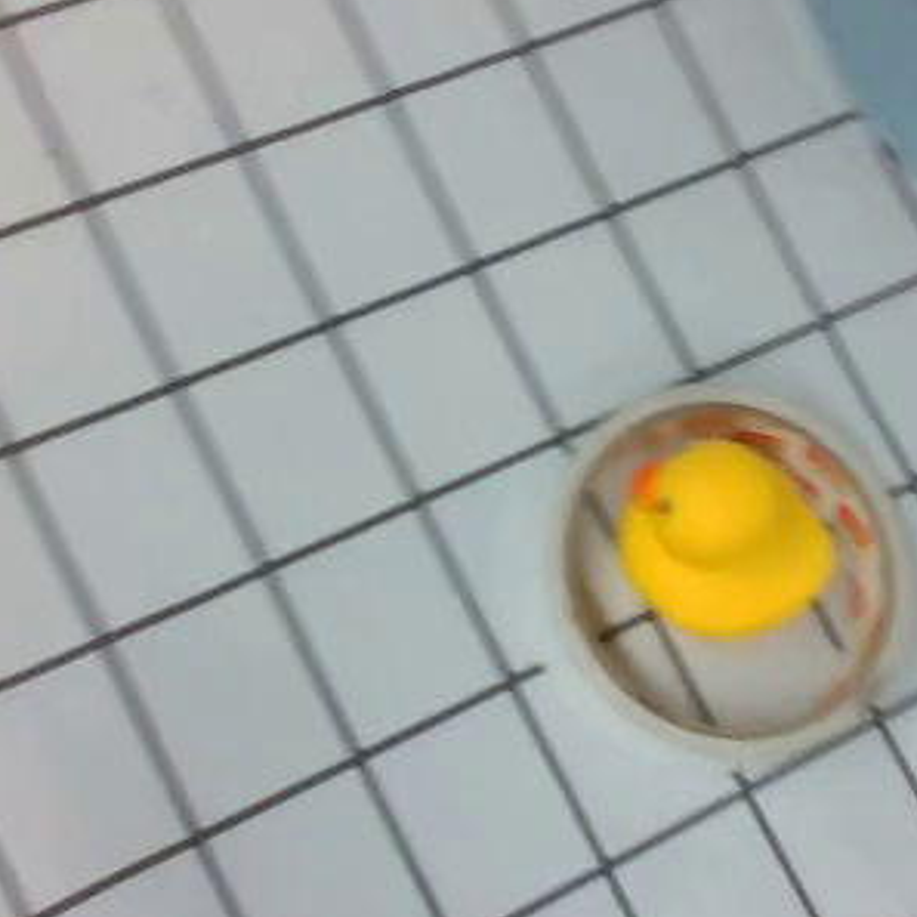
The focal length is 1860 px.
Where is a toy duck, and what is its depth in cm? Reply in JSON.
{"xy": [724, 544], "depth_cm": 42.1}
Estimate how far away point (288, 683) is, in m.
0.43
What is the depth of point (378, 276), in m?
0.46
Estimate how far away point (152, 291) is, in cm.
44.1
